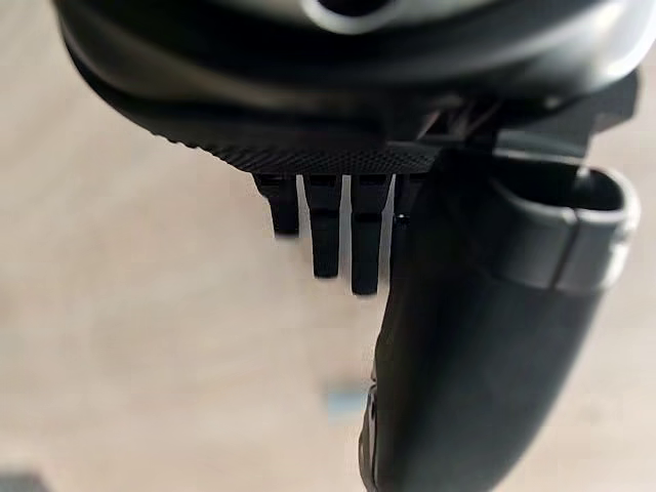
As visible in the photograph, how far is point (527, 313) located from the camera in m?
0.05

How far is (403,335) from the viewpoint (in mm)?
64

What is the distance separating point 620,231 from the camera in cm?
4.5

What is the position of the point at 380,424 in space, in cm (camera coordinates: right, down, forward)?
(0.9, 3.9, 7.4)

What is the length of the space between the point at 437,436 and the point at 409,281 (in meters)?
0.03

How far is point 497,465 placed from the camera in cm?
6.5

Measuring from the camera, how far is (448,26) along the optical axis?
42 mm

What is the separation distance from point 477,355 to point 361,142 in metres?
0.05

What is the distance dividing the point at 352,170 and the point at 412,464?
7.2cm

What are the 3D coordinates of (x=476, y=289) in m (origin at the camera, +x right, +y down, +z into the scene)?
(0.022, 0.005, 0.051)

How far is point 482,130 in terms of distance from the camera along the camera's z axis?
52 mm

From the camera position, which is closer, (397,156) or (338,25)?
(338,25)

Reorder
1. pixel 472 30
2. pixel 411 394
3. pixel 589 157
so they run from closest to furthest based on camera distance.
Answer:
1. pixel 472 30
2. pixel 411 394
3. pixel 589 157

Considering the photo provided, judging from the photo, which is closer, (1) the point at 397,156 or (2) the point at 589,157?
(1) the point at 397,156

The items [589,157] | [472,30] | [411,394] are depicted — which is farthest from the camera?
[589,157]

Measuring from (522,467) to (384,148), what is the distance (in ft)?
0.80

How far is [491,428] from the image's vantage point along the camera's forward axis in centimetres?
6.1

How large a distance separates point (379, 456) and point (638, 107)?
0.726 feet

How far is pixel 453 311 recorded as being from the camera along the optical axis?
0.05 m

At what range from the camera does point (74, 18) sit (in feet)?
0.16

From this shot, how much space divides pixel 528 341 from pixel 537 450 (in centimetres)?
21.1

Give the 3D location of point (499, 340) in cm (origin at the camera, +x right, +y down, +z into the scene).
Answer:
(2.7, 1.4, 5.3)

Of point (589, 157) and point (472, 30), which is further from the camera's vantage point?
point (589, 157)
